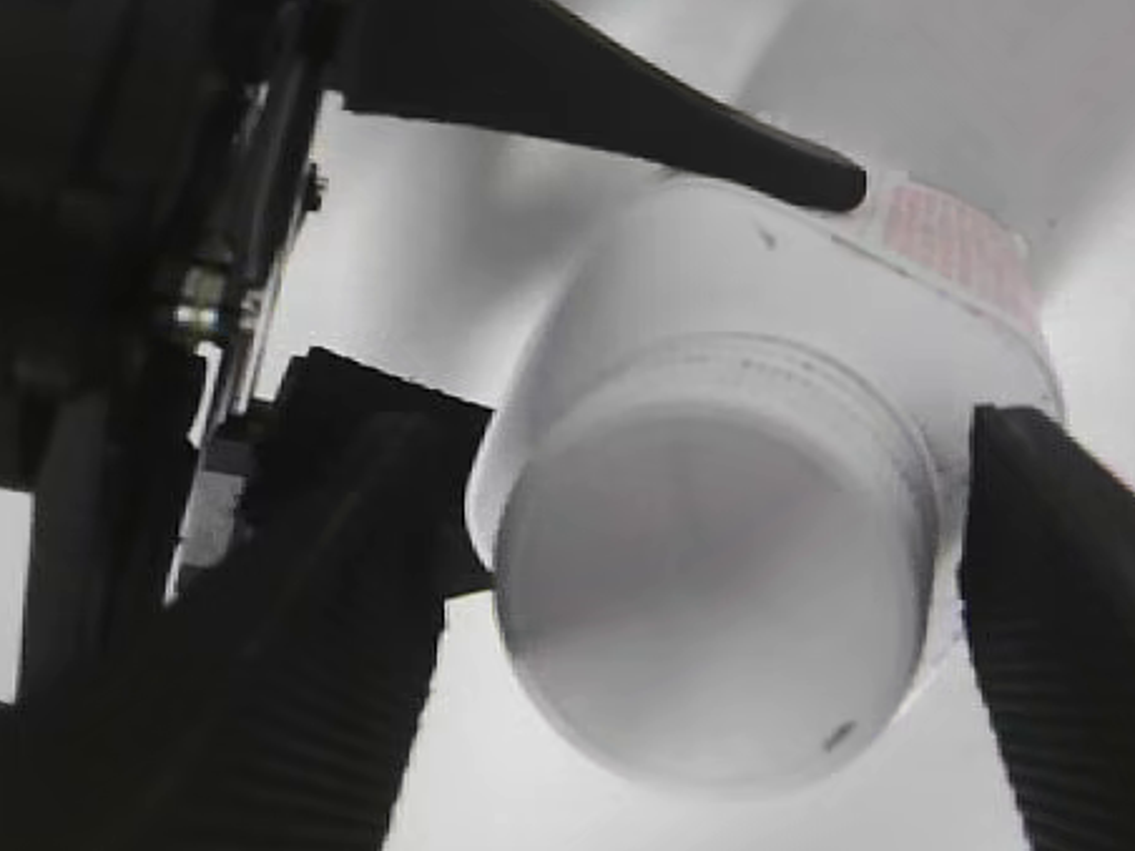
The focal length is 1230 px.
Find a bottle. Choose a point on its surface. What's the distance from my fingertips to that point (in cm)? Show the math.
Where the fingertips would meet: pixel (704, 503), depth ≈ 12.1 cm
Bottle: pixel (719, 493), depth ≈ 10.5 cm
Forward = object depth - fingertip depth = 10.5 - 12.1 = -1.6 cm
Right of the fingertips ≈ 0.1 cm
Down from the fingertips ≈ -0.4 cm
Total distance = √(forward² + right² + down²) = √((-1.6)² + 0.1² + (-0.4)²) = 1.7 cm
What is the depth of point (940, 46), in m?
0.215
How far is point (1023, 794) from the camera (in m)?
0.106
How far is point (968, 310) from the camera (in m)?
0.131
